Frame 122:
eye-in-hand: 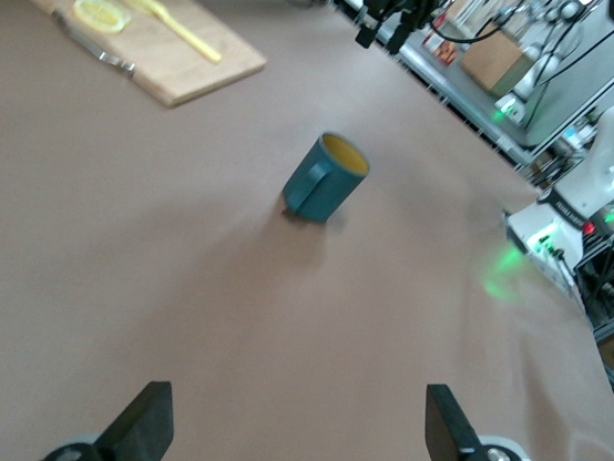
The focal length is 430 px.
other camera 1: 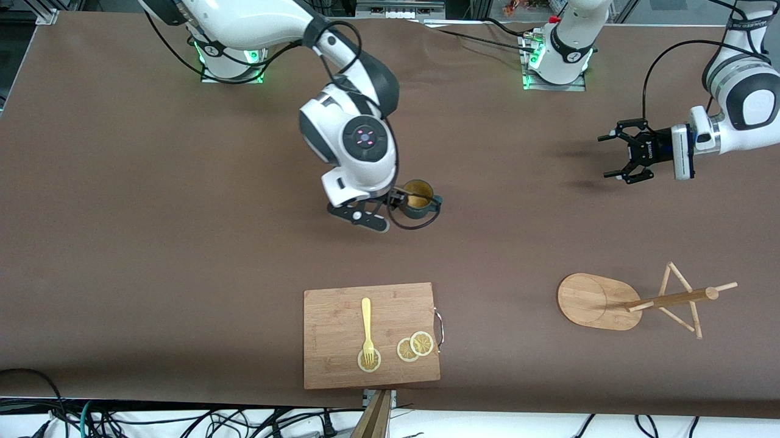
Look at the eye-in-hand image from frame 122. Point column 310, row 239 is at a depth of 21.8 inches.
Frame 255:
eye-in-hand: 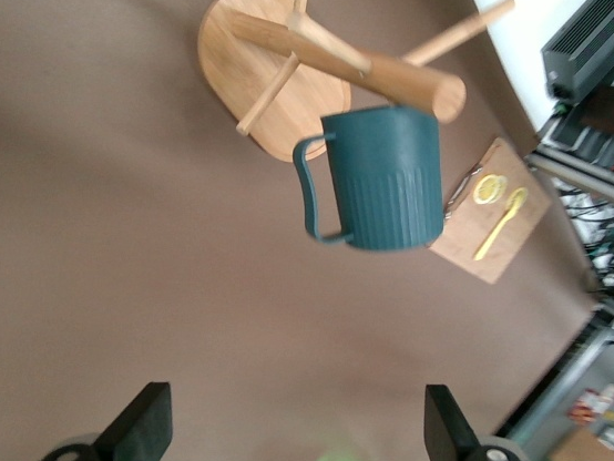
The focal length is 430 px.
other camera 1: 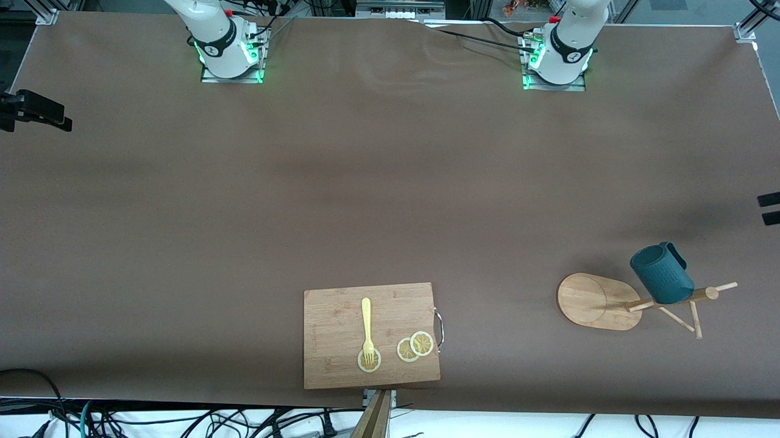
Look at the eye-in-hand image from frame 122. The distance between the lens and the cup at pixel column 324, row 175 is 20.5 inches.
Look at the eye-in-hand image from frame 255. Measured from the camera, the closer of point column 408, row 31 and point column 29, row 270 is point column 29, row 270.
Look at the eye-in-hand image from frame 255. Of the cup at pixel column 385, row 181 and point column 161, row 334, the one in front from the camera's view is the cup at pixel column 385, row 181.
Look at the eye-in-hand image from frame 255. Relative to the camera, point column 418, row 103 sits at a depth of 9.3 inches.
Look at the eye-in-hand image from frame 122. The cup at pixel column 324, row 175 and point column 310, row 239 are 3.4 inches apart.
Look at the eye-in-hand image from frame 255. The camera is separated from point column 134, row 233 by 19.1 inches.
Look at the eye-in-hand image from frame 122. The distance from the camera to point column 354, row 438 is 15.2 inches.
